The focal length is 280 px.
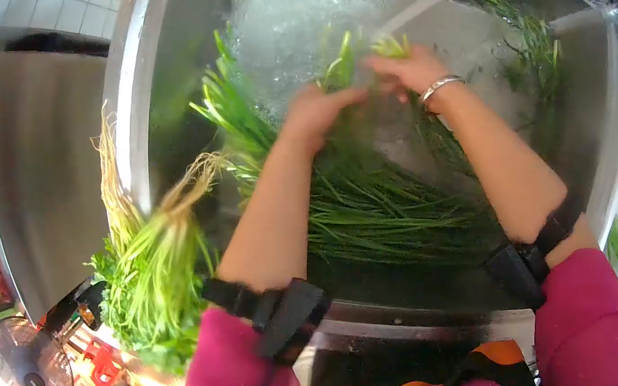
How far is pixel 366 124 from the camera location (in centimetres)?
33.0

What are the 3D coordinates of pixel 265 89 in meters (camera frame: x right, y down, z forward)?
(-0.058, -0.130, 0.328)

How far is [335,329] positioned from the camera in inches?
10.80

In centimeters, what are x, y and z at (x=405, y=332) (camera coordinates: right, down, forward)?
(10.4, 15.6, 26.5)

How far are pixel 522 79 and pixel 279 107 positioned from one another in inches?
13.61

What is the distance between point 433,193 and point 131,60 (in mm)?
393

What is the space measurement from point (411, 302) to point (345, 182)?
0.17 m

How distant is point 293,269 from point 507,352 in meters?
0.24

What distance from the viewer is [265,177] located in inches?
10.48

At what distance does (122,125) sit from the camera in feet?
0.81

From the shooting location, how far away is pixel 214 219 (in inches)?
16.41

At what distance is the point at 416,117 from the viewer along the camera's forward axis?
0.33 m

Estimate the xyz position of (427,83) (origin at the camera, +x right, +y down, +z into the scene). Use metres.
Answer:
(0.120, -0.117, 0.254)

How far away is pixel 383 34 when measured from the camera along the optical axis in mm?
287

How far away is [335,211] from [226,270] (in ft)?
0.50

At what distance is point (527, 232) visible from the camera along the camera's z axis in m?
0.19

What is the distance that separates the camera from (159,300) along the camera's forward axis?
0.25m
